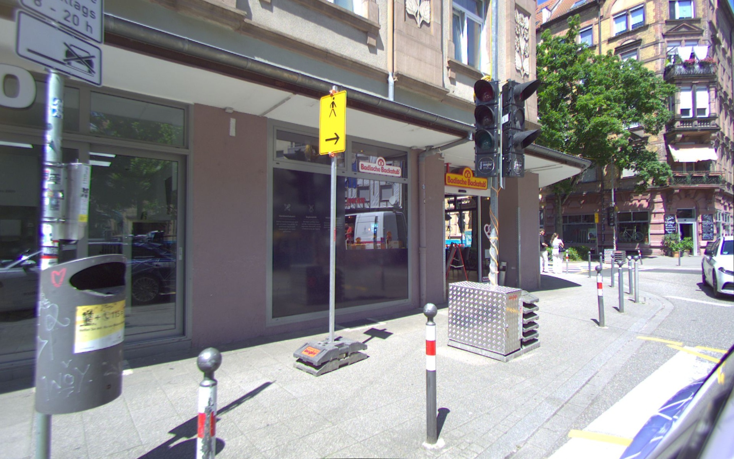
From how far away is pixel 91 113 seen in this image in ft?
16.8

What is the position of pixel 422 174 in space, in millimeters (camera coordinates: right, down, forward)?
(1167, -932, 7311)

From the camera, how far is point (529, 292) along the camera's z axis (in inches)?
352

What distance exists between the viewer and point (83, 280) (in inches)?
313

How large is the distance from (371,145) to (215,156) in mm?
3154

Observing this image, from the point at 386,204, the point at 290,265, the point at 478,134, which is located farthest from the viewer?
the point at 386,204

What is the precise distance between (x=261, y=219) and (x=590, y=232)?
2998cm

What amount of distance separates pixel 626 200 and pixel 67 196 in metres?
31.4

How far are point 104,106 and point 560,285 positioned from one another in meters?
10.8

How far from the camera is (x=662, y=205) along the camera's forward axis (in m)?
25.2

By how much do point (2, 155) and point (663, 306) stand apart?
1337cm

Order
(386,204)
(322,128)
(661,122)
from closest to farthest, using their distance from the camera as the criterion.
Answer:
1. (322,128)
2. (386,204)
3. (661,122)

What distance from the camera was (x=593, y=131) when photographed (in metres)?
21.3

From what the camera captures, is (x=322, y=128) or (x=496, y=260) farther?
(x=496, y=260)

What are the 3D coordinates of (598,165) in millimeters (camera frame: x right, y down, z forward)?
(17710, -4333, 28441)

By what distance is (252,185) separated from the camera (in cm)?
523

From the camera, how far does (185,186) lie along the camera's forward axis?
184 inches

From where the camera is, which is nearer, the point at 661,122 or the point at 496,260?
the point at 496,260

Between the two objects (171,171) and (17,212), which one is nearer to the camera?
(171,171)

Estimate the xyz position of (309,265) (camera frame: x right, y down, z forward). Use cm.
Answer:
(-80, 58, 572)

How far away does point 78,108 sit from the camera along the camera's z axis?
4.95 m

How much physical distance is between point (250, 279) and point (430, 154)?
4.19m

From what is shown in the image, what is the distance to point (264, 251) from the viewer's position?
207 inches
